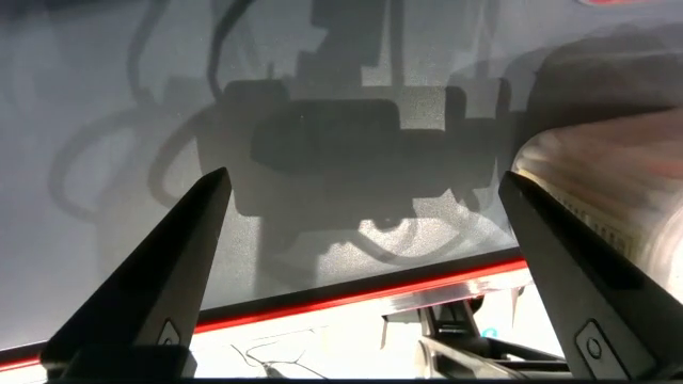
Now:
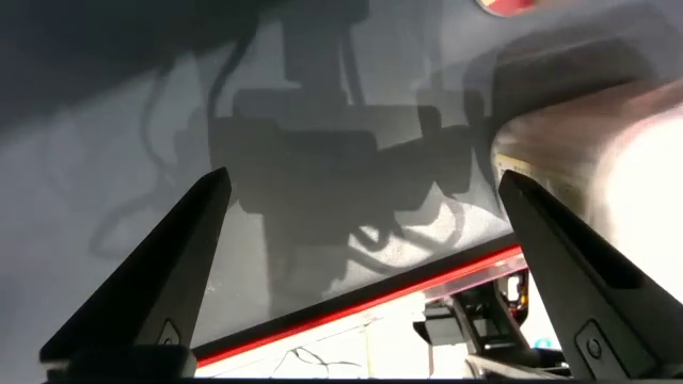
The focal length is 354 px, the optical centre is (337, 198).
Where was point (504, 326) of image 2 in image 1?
[459, 313]
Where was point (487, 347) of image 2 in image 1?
[440, 330]
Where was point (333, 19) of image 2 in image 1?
out of view
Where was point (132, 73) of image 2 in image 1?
out of view
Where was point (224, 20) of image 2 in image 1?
out of view
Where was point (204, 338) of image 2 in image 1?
hidden
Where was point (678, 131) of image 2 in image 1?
out of view
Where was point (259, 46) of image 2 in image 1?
out of view
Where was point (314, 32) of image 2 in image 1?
out of view
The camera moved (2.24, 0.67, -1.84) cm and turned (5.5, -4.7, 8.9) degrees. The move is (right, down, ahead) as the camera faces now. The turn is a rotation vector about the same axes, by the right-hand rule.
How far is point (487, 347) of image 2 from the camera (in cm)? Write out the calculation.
Match in image 1: (440, 330)
Lens distortion: small
With the camera's turn undone = (440, 330) rotated by (-5.5, 4.7, -8.9) degrees = (501, 353)
Shift in x = 501 - 487 = 14 px
Pixels from centre = 501 - 337 = 164 px
Depth = (focal length · move right - pixels from centre · move ahead) / shift = (354 · 2.24 - 164 · (-1.84)) / 14 = (792.96 - (-301.76)) / 14 = 1094.72 / 14 = 78.2 cm
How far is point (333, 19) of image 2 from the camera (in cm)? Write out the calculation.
Match in image 1: out of view, so can't triangulate
Estimated depth ≈ 15.2 cm
